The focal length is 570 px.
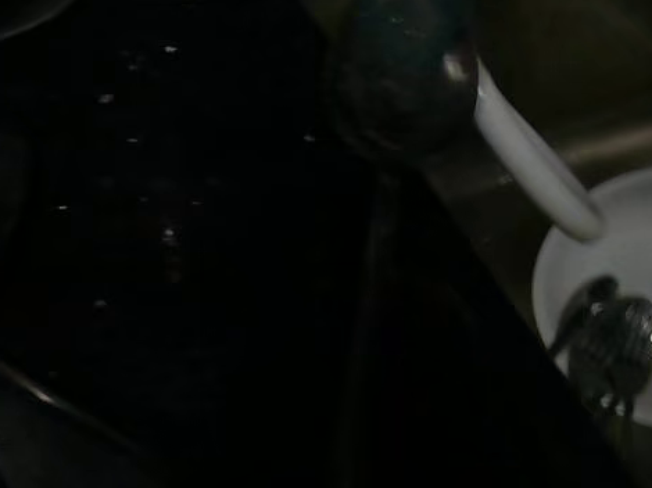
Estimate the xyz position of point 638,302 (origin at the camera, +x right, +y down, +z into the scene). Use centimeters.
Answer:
(18.5, 3.4, 33.7)

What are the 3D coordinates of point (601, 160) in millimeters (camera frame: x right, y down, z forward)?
(193, -59, 393)

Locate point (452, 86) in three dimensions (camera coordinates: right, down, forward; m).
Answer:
(0.025, -0.031, 0.109)

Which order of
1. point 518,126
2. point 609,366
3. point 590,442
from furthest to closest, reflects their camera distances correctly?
1. point 609,366
2. point 518,126
3. point 590,442

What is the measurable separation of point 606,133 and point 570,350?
163 millimetres

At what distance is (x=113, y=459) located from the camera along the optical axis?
125mm

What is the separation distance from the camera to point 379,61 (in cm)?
10.8

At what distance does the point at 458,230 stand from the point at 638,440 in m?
0.31

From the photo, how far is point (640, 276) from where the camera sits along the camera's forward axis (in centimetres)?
33.9

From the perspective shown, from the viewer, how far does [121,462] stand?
0.12 metres

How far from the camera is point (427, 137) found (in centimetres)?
10.8

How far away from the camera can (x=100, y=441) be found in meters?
0.13

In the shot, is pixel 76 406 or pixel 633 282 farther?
pixel 633 282

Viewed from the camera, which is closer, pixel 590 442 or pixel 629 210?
pixel 590 442

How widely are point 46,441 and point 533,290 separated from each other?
29.0 cm

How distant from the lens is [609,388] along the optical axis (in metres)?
0.32

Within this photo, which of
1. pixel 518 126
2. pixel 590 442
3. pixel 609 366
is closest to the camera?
pixel 590 442

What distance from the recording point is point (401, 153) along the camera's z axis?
4.24 inches

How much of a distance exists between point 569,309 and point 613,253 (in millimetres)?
43

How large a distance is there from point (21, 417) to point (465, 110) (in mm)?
119

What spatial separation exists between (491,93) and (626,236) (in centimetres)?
26.1

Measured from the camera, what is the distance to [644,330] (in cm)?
33.2

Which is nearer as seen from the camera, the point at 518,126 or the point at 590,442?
the point at 590,442
